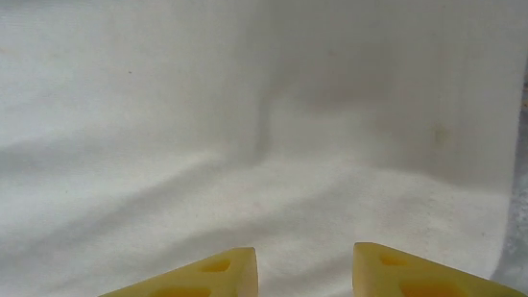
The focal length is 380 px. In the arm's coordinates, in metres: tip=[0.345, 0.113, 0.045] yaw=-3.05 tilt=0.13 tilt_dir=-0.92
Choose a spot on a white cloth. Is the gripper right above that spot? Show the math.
White cloth: pixel (296, 103)
Where the gripper would land: (310, 199)
Error right in the picture ~ -0.004 m
Error up in the picture ~ 0.034 m
Picture right, in the arm's axes = (cos(yaw), sin(yaw)) = (cos(-3.05), sin(-3.05)) = (-0.996, -0.091)
Picture up, in the arm's axes = (-sin(yaw), cos(yaw)) = (0.091, -0.996)
Move = error right * picture right + error up * picture up = -0.004 * (-0.996, -0.091) + 0.034 * (0.091, -0.996) = (0.007, -0.034) m
New position = tip + move = (0.345, 0.113) + (0.007, -0.034) = (0.352, 0.079) m
Distance to move = sqrt(0.007**2 + (-0.034)**2) = 0.035 m
Lined up (within 0.02 m)? 0.035 >= 0.02, so no
